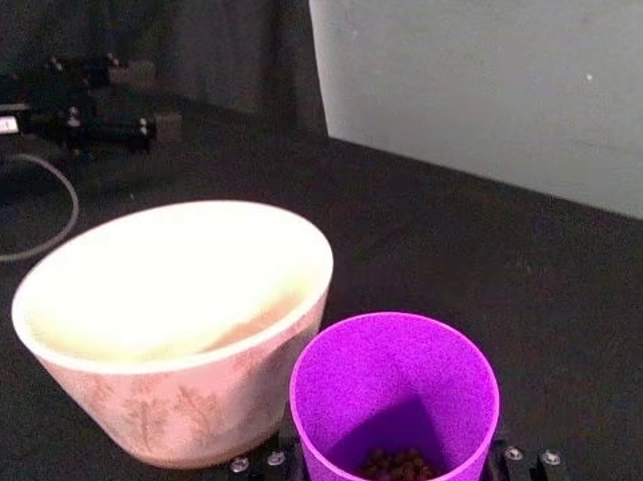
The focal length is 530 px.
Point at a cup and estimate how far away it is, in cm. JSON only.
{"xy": [395, 391], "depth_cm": 16.6}
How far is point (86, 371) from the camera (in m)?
0.17
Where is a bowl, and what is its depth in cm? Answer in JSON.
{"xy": [170, 305], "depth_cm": 29.1}
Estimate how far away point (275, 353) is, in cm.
19.9
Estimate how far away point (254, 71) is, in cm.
91.2
